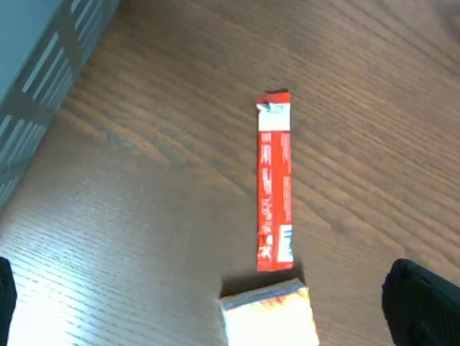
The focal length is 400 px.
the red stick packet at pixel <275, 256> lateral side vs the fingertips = right
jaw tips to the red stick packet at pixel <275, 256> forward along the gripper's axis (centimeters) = 20.0
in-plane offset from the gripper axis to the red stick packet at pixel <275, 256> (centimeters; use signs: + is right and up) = [7.1, -17.4]
